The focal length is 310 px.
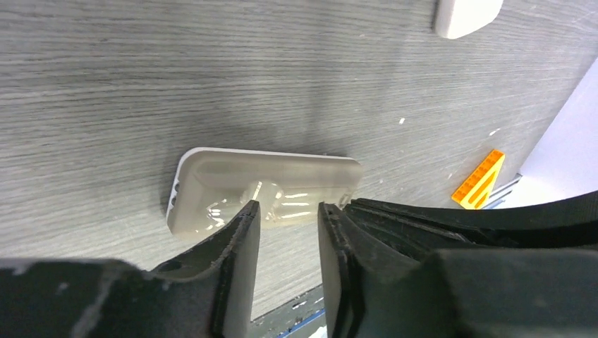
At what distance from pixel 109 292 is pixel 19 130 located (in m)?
0.105

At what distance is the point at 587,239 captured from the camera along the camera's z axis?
11.8 cm

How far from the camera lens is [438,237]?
14.4cm

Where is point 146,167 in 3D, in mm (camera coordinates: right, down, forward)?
(-69, -1, 138)

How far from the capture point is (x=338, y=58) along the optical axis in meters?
0.170

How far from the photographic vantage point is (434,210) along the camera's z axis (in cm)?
16.1

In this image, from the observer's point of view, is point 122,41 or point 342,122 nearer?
point 122,41

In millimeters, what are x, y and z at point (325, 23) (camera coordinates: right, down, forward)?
(13, -74, 153)

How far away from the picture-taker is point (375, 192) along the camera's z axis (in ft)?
0.948

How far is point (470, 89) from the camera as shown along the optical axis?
0.292 m

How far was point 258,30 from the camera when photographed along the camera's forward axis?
0.441ft

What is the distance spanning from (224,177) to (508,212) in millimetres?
135

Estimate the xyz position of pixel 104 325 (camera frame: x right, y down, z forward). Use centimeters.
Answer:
(-2.1, 1.7, 3.3)

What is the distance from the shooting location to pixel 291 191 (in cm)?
17.7

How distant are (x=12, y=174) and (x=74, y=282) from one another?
0.365ft

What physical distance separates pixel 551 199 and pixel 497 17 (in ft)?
1.883

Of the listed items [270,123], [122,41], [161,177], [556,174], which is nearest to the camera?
[122,41]

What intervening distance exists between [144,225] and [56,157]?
5.4cm

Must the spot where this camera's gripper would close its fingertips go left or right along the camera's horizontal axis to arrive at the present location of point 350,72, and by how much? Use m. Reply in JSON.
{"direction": "right", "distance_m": 0.034}

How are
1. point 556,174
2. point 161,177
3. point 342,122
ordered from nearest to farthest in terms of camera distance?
point 161,177 < point 342,122 < point 556,174

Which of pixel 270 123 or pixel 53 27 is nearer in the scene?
pixel 53 27

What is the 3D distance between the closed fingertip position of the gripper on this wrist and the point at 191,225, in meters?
0.052

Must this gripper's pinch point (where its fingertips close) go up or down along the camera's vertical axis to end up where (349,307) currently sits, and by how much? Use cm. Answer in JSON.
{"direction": "down", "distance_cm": 1.8}

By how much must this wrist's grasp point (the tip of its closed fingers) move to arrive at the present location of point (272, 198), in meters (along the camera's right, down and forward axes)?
(-0.012, -0.002, 0.022)

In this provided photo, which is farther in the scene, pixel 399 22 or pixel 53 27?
pixel 399 22

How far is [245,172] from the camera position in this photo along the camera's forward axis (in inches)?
6.08

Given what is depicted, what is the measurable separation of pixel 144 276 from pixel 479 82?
0.335 meters
